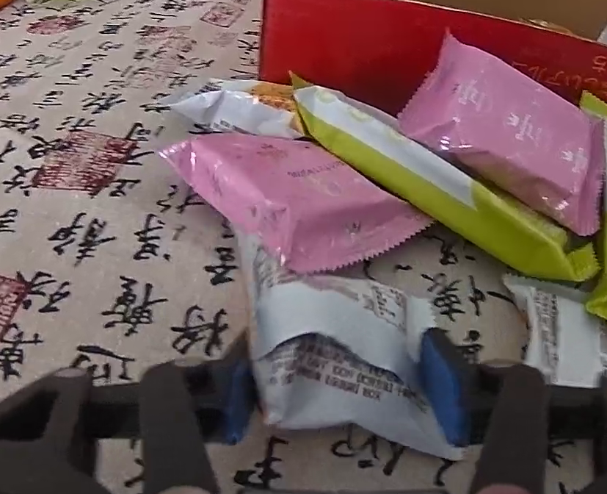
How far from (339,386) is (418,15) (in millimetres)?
189

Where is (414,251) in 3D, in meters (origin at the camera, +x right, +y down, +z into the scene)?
(0.043, 0.002, 0.212)

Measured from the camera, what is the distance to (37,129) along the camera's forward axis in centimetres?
24.8

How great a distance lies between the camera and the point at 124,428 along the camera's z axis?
99mm

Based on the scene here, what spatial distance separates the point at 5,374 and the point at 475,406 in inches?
5.41

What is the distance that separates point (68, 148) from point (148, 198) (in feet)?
0.19

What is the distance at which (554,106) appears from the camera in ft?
0.73

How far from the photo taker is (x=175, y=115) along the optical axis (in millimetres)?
271

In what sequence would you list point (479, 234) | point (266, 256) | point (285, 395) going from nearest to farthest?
point (285, 395) < point (266, 256) < point (479, 234)

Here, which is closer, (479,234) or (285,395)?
(285,395)

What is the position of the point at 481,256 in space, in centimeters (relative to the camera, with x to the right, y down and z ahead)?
(7.2, 0.4, 21.6)

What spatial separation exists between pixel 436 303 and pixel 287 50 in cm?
15.0

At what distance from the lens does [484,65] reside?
0.23 meters

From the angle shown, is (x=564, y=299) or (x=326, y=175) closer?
(x=564, y=299)

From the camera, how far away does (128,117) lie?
0.27m

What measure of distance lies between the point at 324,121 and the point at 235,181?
49 mm

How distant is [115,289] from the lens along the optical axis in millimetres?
183

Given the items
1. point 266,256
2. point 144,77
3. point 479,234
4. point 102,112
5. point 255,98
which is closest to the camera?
point 266,256

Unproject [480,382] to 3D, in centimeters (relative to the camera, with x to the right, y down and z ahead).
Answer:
(3.3, 2.6, 9.9)

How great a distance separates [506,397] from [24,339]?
0.15m

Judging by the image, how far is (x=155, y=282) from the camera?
18.8cm

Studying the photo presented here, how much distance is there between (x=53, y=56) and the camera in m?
0.31

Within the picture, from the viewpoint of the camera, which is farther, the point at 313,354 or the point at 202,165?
the point at 202,165
